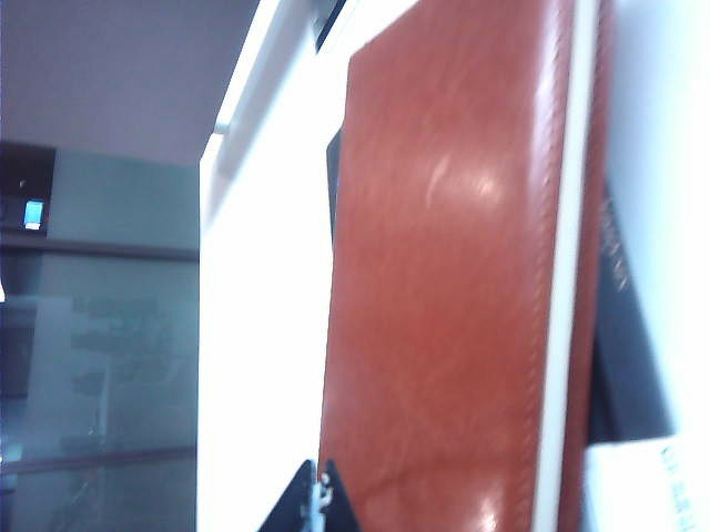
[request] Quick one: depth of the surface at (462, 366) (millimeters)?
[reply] Somewhere near 160 millimeters.
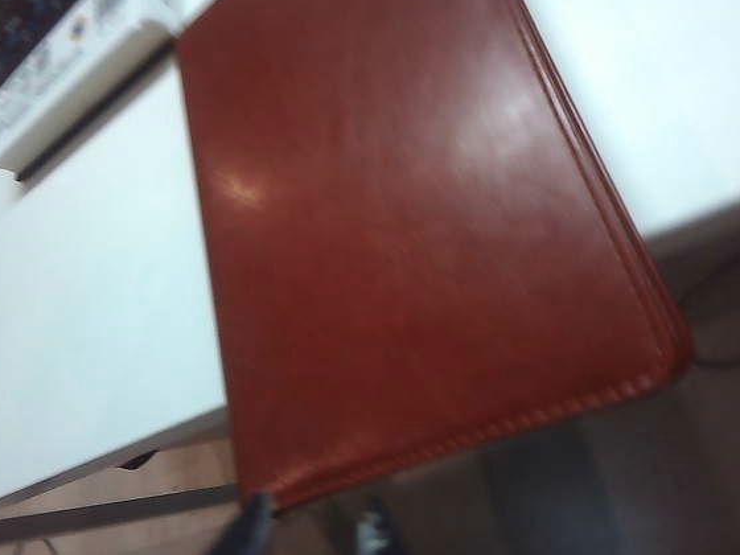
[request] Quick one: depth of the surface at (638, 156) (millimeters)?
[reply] Somewhere near 163 millimeters.
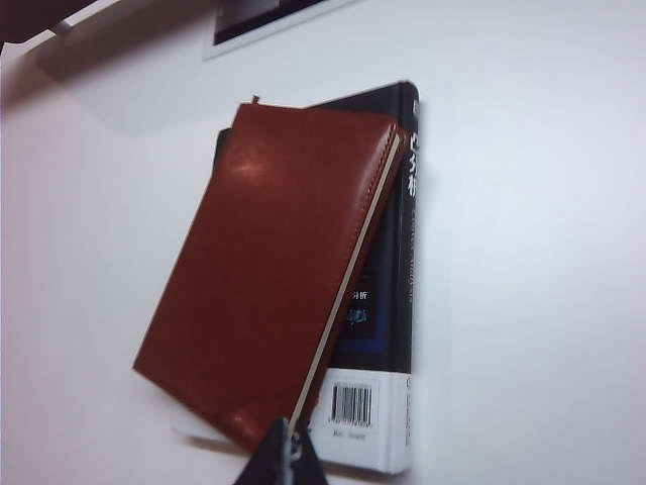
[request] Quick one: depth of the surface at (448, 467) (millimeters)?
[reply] Somewhere near 257 millimeters.
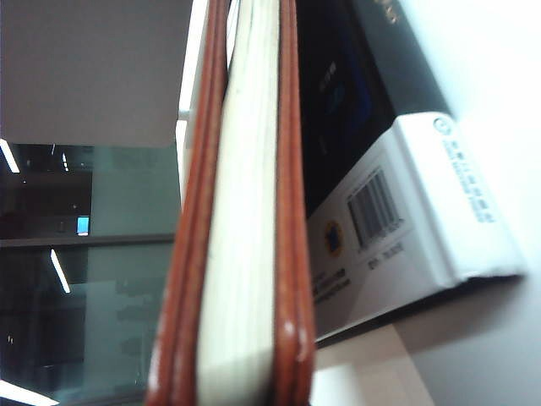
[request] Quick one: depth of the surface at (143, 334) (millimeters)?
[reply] Somewhere near 2750 millimeters.
